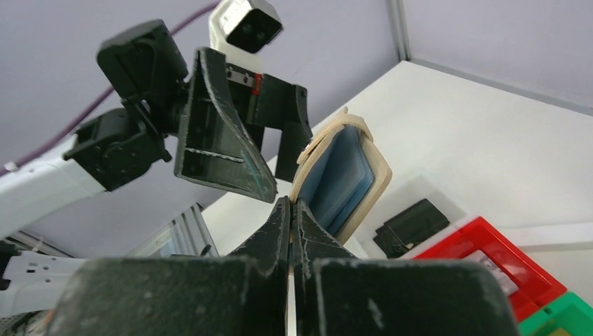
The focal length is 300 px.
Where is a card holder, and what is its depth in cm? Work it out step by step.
Position in the image: (343, 176)
Opposite edges: (306, 146), (376, 199)
Apparent size = √((376 − 306)² + (199 − 146)²) = 88 px
Physical size ≈ 4.1 cm
Depth = focal length × physical size / apparent size = 300 × 4.1 / 88 = 14.0 cm
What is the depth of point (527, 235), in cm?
43.3
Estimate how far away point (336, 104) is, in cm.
87.1
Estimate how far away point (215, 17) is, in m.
0.26
